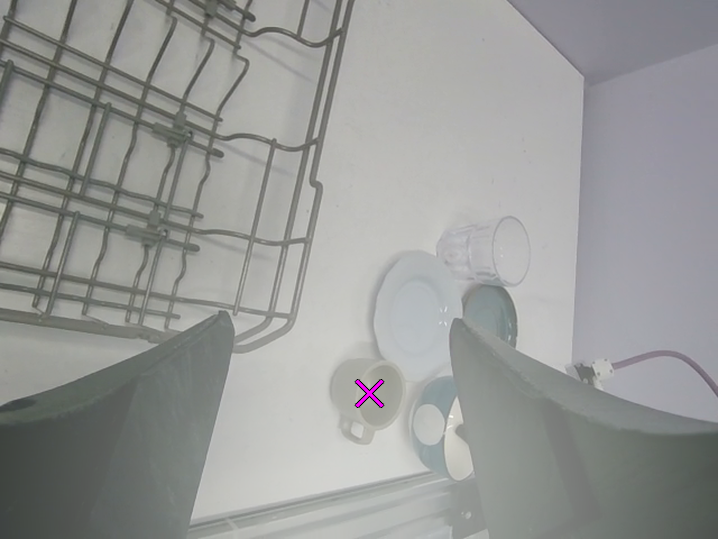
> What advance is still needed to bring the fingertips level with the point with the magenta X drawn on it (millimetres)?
118
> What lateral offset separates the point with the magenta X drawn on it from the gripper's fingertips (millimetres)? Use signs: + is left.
-17
